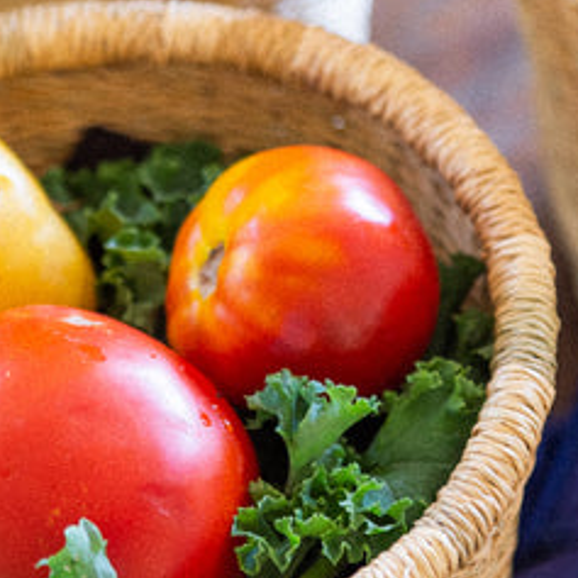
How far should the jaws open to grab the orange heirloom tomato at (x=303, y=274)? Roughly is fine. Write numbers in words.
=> six centimetres
